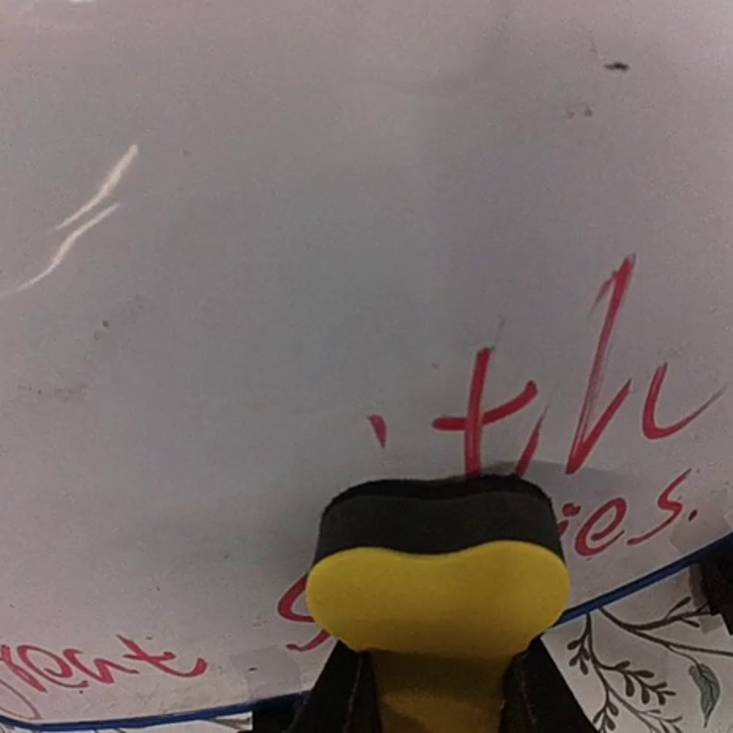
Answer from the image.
Best lateral move for the gripper to clear the whiteboard at (277, 245): right.
Gripper direction (vertical, image) to get away from the whiteboard at (277, 245): down.
